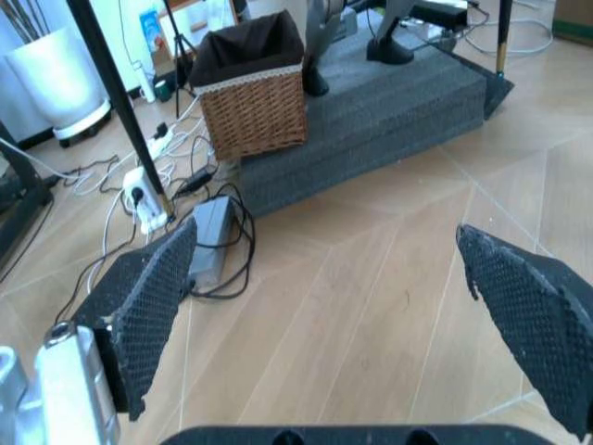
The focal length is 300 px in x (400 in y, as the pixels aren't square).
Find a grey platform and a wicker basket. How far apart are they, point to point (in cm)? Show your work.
Grey platform: at (384, 113), depth ≈ 90.9 cm
Wicker basket: at (254, 111), depth ≈ 86.5 cm
Difference in the image plane ≈ 38.8 cm
Depth difference = 90.9 − 86.5 = 4.4 cm
Distance = √(difference in the image plane² + depth difference²) = √(38.8² + 4.4²) = 39.0 cm
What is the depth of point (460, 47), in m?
1.31
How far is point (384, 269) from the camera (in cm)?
69.9
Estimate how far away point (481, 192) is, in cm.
75.8
